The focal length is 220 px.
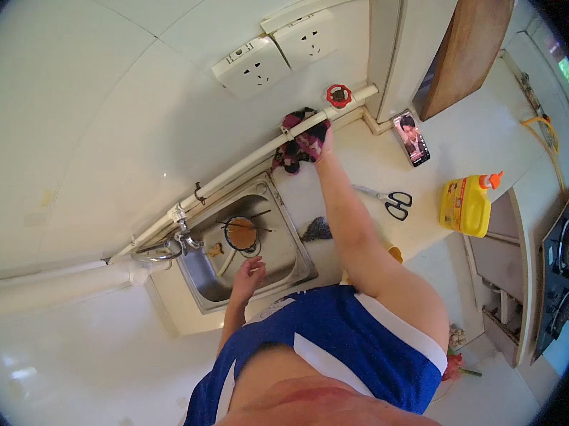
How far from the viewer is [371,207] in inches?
24.71

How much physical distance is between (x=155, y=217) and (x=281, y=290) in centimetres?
49.4

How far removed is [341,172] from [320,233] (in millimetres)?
238

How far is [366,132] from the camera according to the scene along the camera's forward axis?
24.06 inches

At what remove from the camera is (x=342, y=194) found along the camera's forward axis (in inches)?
18.06

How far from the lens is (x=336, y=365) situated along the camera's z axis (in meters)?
0.17

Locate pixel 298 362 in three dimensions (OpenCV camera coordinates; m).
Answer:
(0.018, 0.159, 0.192)

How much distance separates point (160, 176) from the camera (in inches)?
21.50

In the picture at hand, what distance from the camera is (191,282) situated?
32.99 inches

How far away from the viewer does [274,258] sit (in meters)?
0.88

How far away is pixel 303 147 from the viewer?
1.635ft

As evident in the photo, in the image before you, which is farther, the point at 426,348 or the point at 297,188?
the point at 297,188

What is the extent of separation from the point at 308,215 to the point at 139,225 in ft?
1.97

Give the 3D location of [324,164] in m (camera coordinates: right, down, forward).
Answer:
(0.095, -0.112, 0.496)

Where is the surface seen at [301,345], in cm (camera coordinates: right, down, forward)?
(2.1, 14.9, 21.4)

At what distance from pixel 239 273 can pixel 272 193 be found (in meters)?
0.29

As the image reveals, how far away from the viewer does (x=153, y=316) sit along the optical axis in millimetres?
816

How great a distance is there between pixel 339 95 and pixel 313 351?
431 millimetres

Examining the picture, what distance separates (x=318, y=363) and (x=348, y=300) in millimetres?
116
